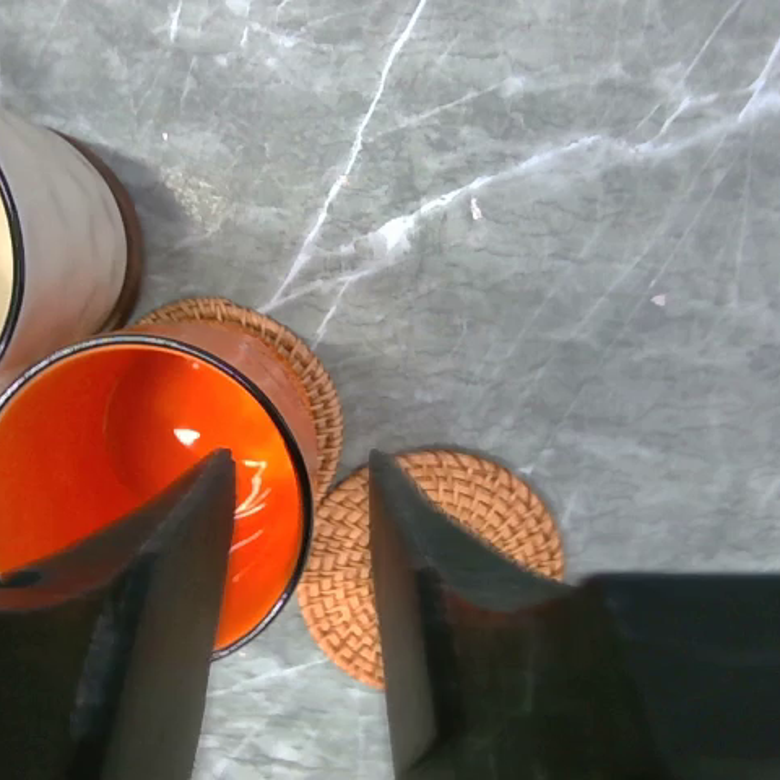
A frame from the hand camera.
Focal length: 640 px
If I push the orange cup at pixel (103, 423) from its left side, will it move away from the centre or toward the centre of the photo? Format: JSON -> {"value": "toward the centre"}
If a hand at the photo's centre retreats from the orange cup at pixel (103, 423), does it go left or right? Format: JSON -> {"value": "right"}
